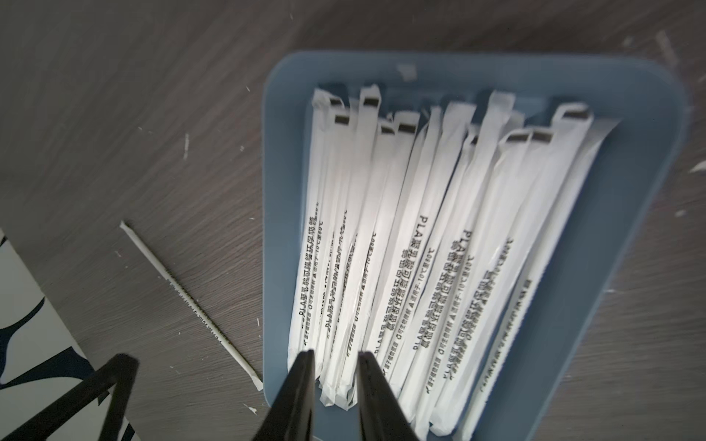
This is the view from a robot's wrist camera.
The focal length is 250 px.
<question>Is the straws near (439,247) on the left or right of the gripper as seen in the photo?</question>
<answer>right</answer>
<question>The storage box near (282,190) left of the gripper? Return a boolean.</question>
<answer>True</answer>
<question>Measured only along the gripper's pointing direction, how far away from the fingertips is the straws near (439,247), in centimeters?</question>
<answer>7.9</answer>
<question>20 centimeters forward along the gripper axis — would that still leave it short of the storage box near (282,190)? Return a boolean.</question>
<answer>False</answer>
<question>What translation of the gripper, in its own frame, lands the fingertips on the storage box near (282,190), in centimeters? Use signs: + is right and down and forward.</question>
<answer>[-4.2, -3.0, 9.6]</answer>
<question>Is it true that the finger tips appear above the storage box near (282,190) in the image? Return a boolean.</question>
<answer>False</answer>
